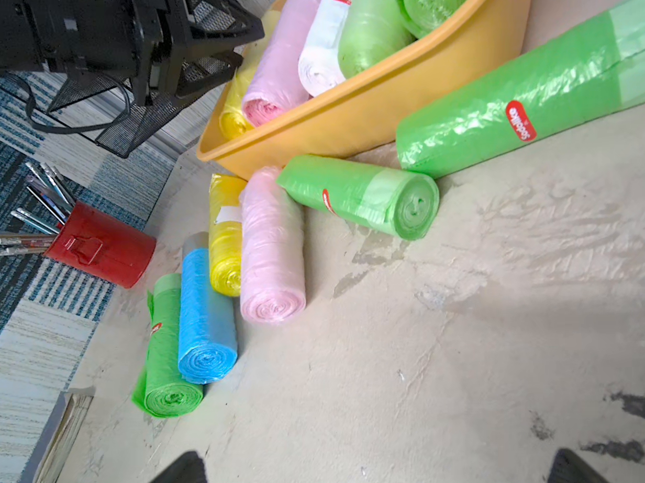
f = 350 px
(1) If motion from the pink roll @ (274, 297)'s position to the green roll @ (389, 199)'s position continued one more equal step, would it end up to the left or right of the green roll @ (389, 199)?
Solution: right
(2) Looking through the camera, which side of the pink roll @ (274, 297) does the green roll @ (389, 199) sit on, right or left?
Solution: right
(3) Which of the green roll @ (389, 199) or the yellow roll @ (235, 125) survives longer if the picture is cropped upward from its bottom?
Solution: the yellow roll
